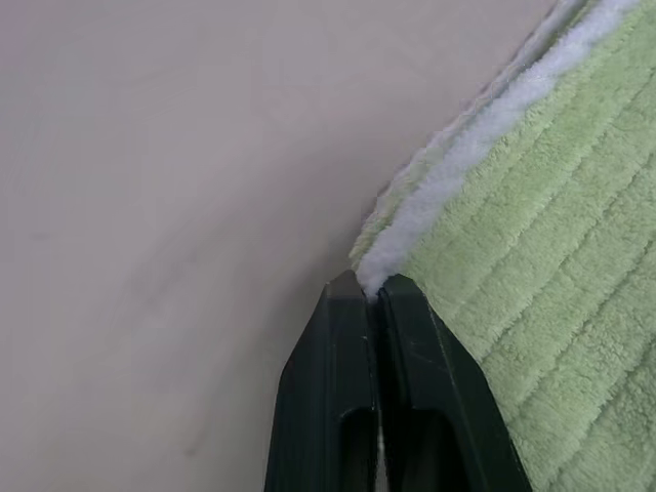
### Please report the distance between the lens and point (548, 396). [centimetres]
Its depth is about 8.5 centimetres.

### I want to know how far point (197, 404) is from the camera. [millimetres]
Somewhere near 129 millimetres.

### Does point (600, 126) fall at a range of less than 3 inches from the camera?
no

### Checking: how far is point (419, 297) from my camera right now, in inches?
Looks like 3.0 inches.

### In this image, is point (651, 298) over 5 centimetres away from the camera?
yes

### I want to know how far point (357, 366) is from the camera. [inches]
Depth: 2.5 inches.

